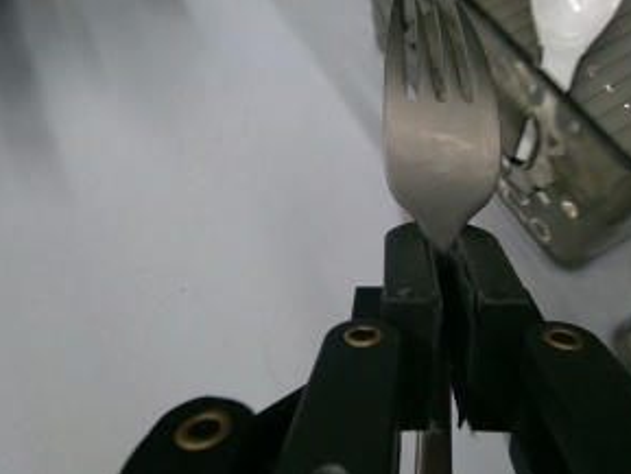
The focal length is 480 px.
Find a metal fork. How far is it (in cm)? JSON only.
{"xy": [442, 132], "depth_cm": 10.0}
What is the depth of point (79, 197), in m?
0.214
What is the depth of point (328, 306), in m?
0.183
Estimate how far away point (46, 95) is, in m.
0.242
